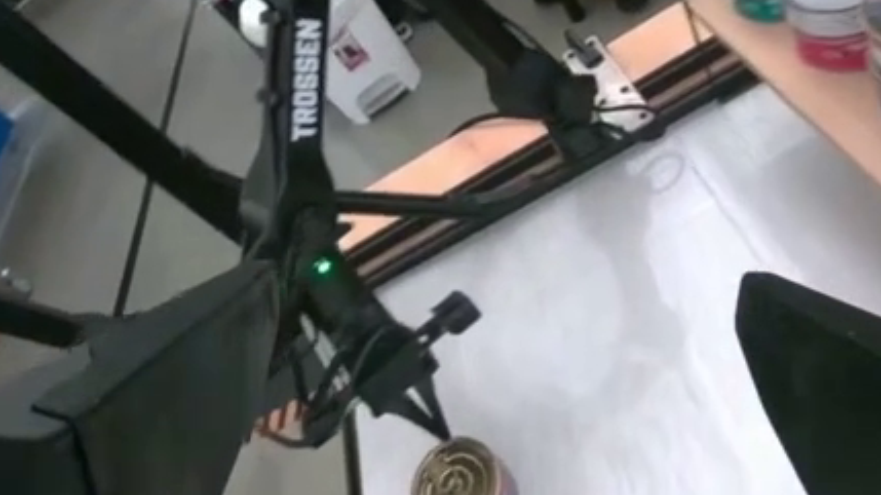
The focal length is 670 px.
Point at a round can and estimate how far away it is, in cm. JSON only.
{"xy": [465, 489], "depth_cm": 56.4}
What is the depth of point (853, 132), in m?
0.466
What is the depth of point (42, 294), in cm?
326.4
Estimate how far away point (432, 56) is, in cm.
278.5
